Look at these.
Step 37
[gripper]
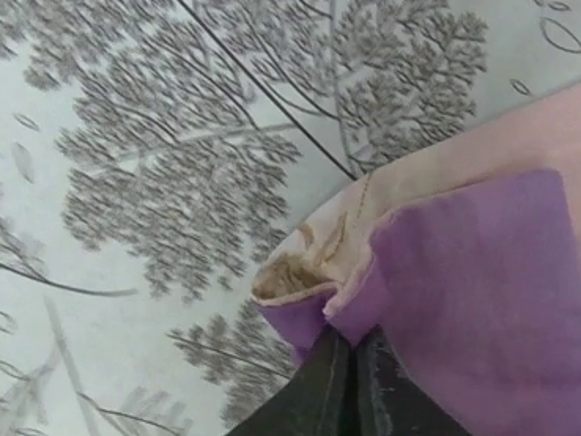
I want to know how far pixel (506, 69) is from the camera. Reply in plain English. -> Looks like 15.0 cm.
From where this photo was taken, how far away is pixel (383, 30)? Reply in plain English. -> It's 15.6 cm away.
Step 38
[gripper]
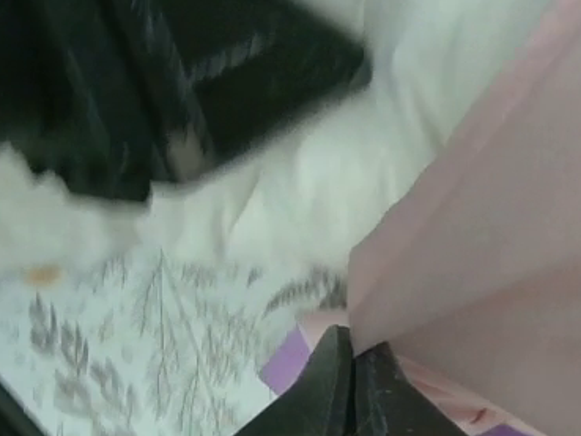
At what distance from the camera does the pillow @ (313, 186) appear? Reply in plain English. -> Approximately 22.4 cm.
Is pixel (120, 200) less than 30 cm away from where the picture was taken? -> yes
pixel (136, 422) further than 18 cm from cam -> yes
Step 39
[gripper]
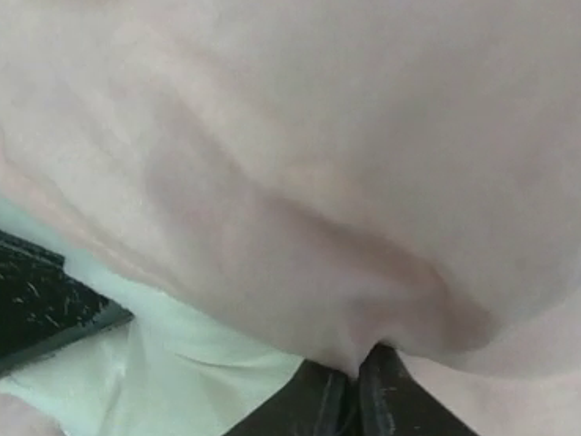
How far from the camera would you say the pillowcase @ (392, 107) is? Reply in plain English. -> It's about 16.7 cm away.
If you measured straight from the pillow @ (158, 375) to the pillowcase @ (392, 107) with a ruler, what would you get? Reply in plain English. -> Best guess: 9.4 cm.
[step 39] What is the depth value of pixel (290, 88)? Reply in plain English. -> Its depth is about 16.4 cm.
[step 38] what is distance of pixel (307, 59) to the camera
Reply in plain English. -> 20.1 cm, roughly.
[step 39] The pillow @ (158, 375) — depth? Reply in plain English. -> It's roughly 18.5 cm from the lens.
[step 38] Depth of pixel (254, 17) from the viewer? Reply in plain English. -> About 19.0 cm.
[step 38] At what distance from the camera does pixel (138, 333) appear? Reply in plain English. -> Roughly 36.2 cm.
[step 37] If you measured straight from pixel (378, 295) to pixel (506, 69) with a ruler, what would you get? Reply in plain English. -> Estimated: 5.8 cm.
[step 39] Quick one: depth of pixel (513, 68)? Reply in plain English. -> The depth is 17.0 cm.
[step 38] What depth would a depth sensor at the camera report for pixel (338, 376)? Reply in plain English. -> Approximately 10.7 cm.
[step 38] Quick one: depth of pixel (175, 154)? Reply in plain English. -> Approximately 14.9 cm.
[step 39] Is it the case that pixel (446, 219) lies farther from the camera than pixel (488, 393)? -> no
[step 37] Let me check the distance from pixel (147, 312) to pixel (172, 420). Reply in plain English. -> Around 2.7 cm.
